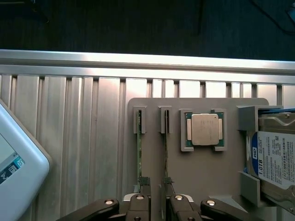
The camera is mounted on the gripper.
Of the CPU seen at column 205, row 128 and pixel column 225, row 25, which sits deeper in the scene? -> pixel column 225, row 25
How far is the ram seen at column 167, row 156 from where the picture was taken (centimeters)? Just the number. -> 24.1
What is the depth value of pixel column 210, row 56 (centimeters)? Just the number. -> 113.8
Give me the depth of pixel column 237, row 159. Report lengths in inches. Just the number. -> 10.3
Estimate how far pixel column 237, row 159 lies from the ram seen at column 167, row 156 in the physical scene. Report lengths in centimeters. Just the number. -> 10.7
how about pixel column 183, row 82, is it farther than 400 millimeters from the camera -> no
